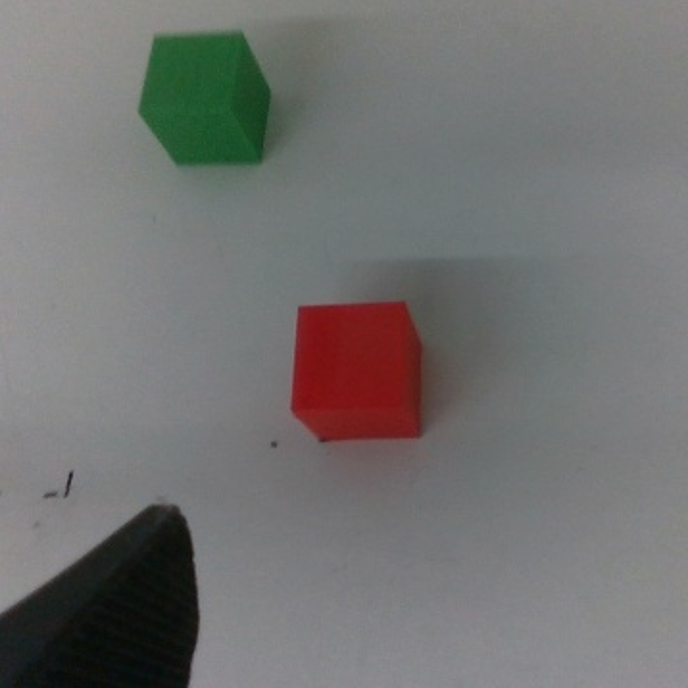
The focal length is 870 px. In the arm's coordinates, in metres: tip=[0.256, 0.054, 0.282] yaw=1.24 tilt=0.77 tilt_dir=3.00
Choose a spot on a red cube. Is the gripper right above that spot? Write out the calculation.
Red cube: at (358, 369)
Where the gripper would land: (538, 669)
Error right in the image: about -0.067 m
Error up in the image: about 0.115 m
Image right, in the arm's axes = (cos(yaw), sin(yaw)) = (cos(1.24), sin(1.24)) = (0.325, 0.946)
Image up, in the arm's axes = (-sin(yaw), cos(yaw)) = (-0.946, 0.325)
Move = error right * image right + error up * image up = -0.067 * (0.325, 0.946) + 0.115 * (-0.946, 0.325) = (-0.131, -0.026) m
New position = tip + move = (0.256, 0.054) + (-0.131, -0.026) = (0.125, 0.028) m
Distance to move = sqrt((-0.131)^2 + (-0.026)^2) = 0.134 m
Lined up (within 0.02 m)? 0.134 >= 0.02, so no
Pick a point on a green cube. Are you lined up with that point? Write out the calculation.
Green cube: at (206, 100)
Where the gripper would land: (538, 669)
Error right in the image: about -0.150 m
Error up in the image: about 0.265 m
Image right, in the arm's axes = (cos(yaw), sin(yaw)) = (cos(1.24), sin(1.24)) = (0.325, 0.946)
Image up, in the arm's axes = (-sin(yaw), cos(yaw)) = (-0.946, 0.325)
Move = error right * image right + error up * image up = -0.150 * (0.325, 0.946) + 0.265 * (-0.946, 0.325) = (-0.299, -0.056) m
New position = tip + move = (0.256, 0.054) + (-0.299, -0.056) = (-0.043, -0.002) m
Distance to move = sqrt((-0.299)^2 + (-0.056)^2) = 0.304 m
Lined up (within 0.02 m)? 0.304 >= 0.02, so no
